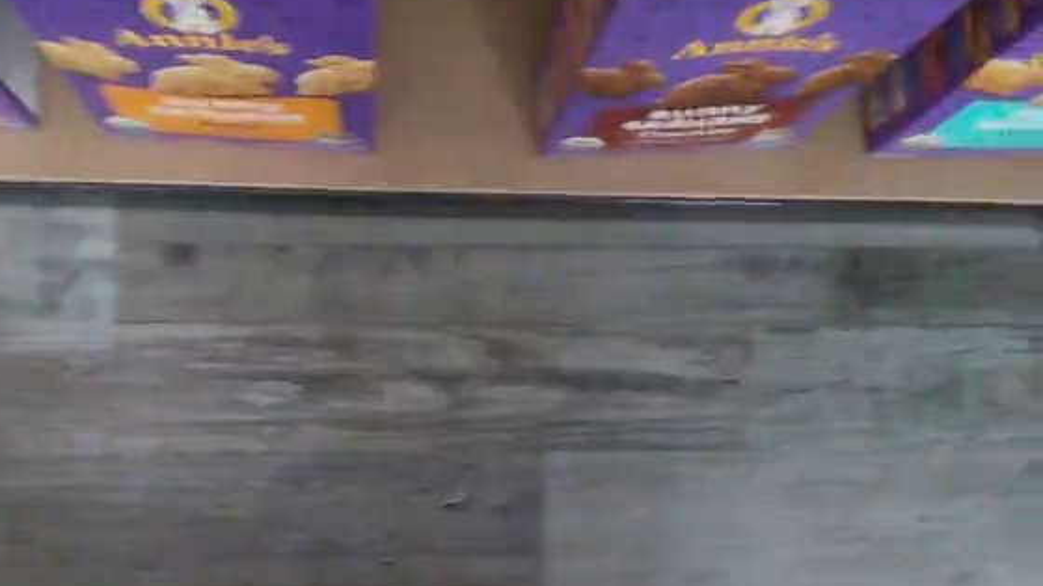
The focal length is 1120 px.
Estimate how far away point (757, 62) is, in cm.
47.7
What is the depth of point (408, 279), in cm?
65.9
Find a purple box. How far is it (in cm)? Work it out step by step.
Location: (684, 43)
Edges: (550, 46), (907, 46)
Size in pixels = 907 - 550 = 357 px
Actual size ~ 15.5 cm
Depth = focal length * actual size / size in pixels = 1120 * 15.5 / 357 = 48.6 cm
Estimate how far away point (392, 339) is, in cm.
65.6
